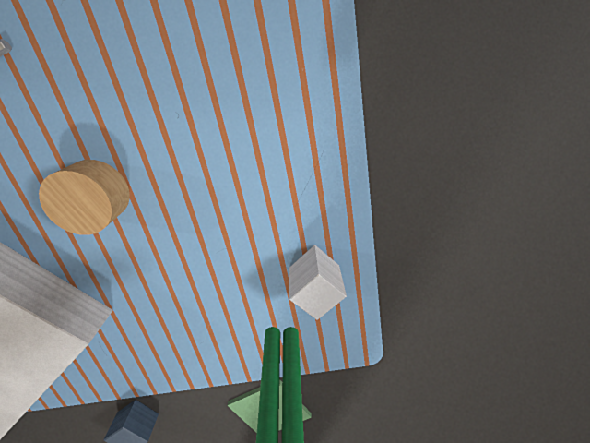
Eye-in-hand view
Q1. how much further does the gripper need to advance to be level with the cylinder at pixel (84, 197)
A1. 3.0 in

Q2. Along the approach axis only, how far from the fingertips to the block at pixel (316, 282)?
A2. 2.6 in

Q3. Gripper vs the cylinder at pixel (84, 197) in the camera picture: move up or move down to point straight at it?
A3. up

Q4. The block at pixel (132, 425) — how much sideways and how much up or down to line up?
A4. left 4.9 in / down 6.8 in

